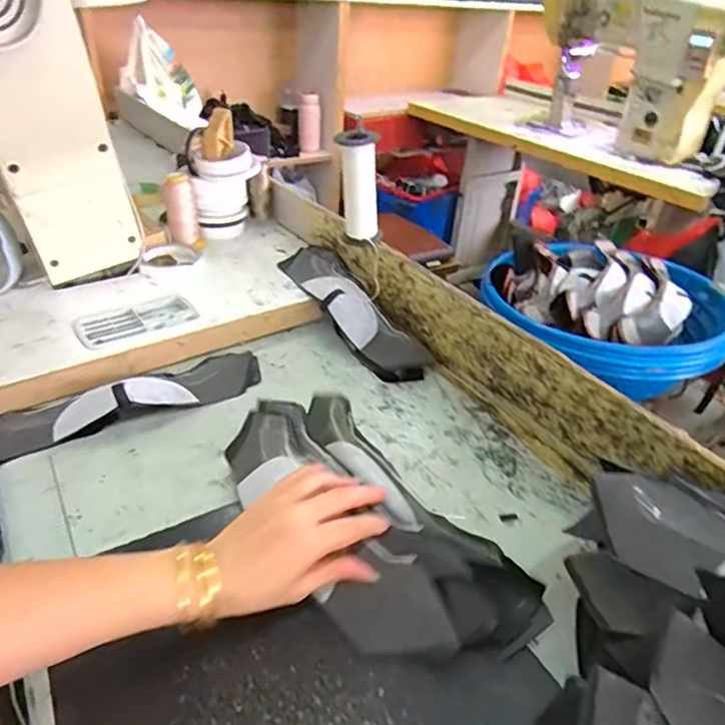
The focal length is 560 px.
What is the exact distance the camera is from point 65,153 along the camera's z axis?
669 mm

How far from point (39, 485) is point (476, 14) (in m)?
2.205

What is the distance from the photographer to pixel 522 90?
2147 mm

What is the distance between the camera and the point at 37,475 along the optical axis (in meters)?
0.548

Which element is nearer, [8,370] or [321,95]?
[8,370]

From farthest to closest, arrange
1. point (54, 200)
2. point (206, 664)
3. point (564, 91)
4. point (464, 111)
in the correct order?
point (464, 111) > point (564, 91) > point (54, 200) > point (206, 664)

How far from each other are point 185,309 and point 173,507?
1.004ft

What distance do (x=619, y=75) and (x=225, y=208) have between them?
2238 millimetres

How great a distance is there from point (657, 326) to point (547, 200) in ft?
5.794

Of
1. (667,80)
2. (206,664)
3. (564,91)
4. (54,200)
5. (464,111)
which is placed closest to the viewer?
(206,664)

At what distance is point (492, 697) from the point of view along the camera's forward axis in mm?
376

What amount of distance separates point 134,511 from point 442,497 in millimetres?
297

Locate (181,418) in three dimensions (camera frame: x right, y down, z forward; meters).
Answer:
(-0.206, 0.063, 0.633)

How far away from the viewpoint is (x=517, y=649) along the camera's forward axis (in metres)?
0.404

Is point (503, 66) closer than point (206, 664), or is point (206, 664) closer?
point (206, 664)

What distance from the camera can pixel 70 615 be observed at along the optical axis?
0.327 m

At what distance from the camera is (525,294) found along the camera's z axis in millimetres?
1264

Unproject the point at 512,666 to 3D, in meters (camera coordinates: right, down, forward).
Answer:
(0.106, 0.216, 0.396)

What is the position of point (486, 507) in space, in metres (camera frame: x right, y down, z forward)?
(0.124, 0.145, 0.556)

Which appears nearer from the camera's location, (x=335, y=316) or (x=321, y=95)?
(x=335, y=316)

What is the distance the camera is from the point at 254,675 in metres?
0.380

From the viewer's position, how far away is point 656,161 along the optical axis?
1539 mm

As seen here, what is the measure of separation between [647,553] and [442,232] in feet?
6.177
